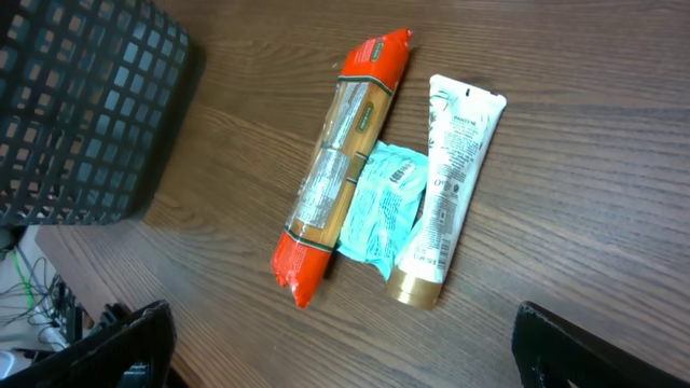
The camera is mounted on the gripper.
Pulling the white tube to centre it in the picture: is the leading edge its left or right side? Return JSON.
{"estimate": "left"}

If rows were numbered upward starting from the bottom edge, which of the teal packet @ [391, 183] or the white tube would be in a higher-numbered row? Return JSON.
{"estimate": "the white tube"}

